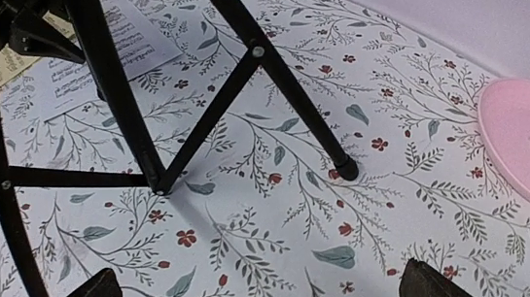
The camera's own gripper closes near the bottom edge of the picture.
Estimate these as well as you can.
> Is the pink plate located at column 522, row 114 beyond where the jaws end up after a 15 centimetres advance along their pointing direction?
yes
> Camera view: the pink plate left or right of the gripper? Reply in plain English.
In this image, the pink plate sits on the gripper's right.
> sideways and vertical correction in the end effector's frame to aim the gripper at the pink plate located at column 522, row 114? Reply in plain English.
The in-plane displacement from the gripper axis to the pink plate located at column 522, row 114 amounts to 32.4 centimetres right and 4.2 centimetres down.
